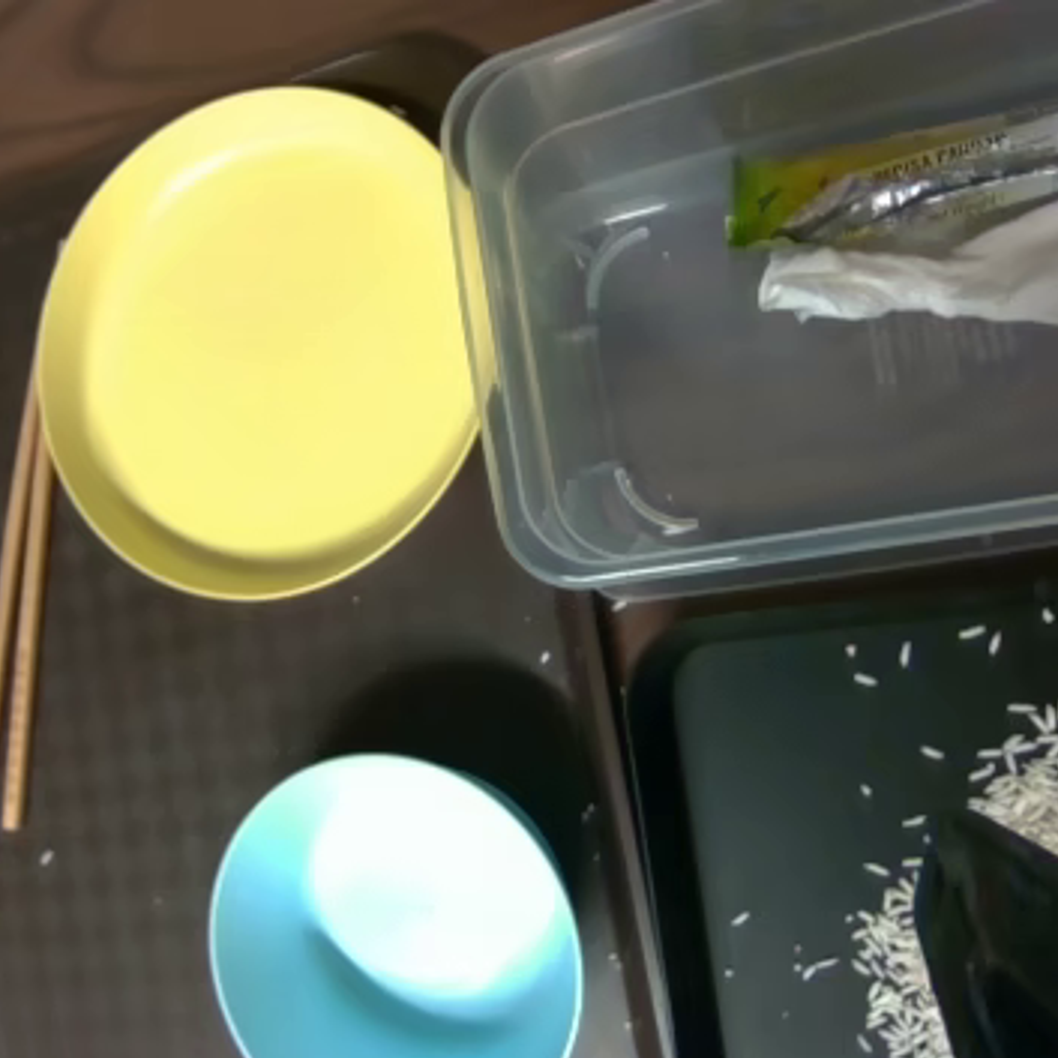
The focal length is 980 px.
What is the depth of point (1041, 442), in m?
0.278
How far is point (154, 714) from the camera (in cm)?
37.6
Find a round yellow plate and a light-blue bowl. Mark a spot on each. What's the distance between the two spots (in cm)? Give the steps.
Round yellow plate: pixel (250, 349), depth ~ 36.8 cm
Light-blue bowl: pixel (391, 915), depth ~ 33.6 cm
Gap in the image plane ~ 20.9 cm
Depth gap = 36.8 - 33.6 = 3.2 cm
Straight-line distance = sqrt(gap in the image plane**2 + depth gap**2) = sqrt(20.9**2 + 3.2**2) = 21.1 cm
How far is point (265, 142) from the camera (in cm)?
36.4
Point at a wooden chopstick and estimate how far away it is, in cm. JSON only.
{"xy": [31, 451], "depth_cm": 39.9}
